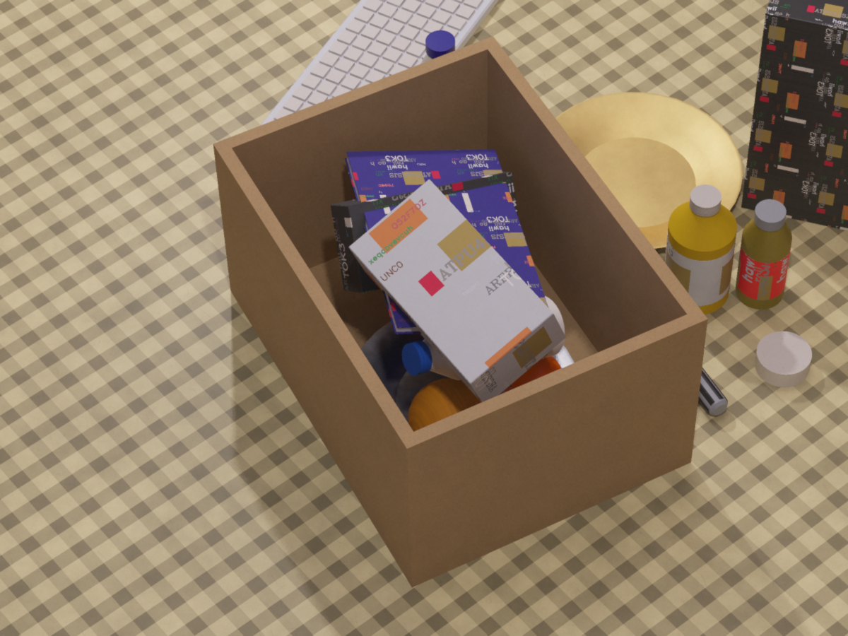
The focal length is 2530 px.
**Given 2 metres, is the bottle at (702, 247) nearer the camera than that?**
No.

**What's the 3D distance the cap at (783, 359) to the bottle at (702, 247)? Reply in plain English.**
The cap at (783, 359) and the bottle at (702, 247) sit about 0.14 metres from each other.

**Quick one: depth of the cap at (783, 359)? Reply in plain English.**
The estimated depth of the cap at (783, 359) from the camera is 2.46 metres.

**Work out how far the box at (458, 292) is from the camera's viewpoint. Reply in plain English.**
The depth at the box at (458, 292) is 2.26 metres.

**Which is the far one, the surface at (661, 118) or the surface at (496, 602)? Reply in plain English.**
For the surface at (661, 118) versus the surface at (496, 602), the deeper object is the surface at (661, 118).

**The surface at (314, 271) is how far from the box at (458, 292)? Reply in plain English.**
The direct distance between the box at (458, 292) and the surface at (314, 271) works out to 0.33 metres.

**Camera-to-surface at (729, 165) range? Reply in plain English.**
The photo places the surface at (729, 165) at a depth of 2.62 metres.

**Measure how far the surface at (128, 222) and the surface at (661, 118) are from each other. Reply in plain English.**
The Euclidean distance from the surface at (128, 222) to the surface at (661, 118) measures 0.57 metres.

